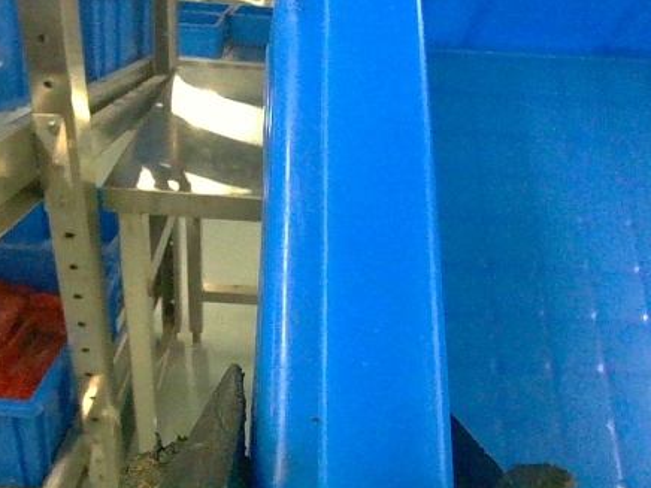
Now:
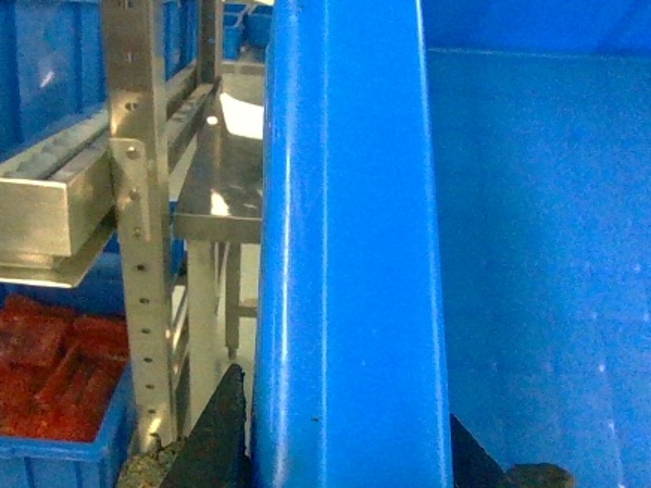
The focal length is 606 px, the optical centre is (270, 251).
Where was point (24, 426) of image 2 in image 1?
out of view
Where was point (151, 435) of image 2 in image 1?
[90, 398]
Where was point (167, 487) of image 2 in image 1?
on the gripper
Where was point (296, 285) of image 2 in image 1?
moved
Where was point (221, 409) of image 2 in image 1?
on the gripper
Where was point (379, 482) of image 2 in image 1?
on the gripper
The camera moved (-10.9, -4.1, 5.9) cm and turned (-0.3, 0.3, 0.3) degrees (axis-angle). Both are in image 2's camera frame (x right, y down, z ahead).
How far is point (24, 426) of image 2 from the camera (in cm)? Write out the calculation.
Same point in image 1: out of view, so can't triangulate
Depth by eye ≈ 96.6 cm
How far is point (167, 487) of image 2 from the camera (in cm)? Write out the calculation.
Same point in image 1: it moves with the camera, so can't triangulate
Depth by eye ≈ 7.3 cm
